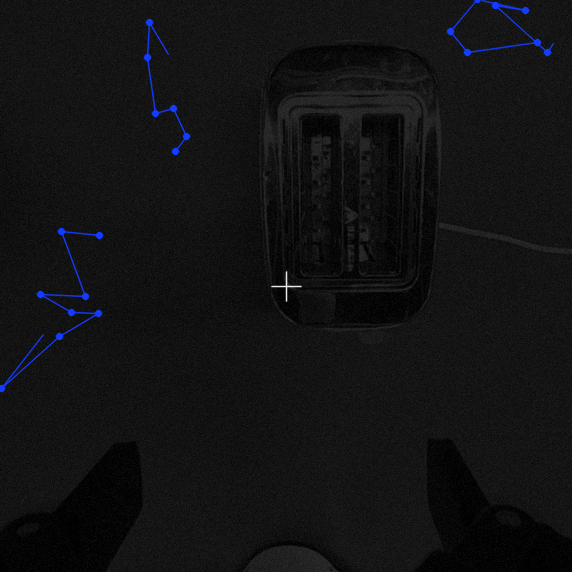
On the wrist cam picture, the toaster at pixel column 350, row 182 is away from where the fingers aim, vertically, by 10.6 centimetres up.
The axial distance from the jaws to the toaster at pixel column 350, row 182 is 26.4 centimetres.
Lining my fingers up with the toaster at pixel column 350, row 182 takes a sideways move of 4.2 centimetres right.
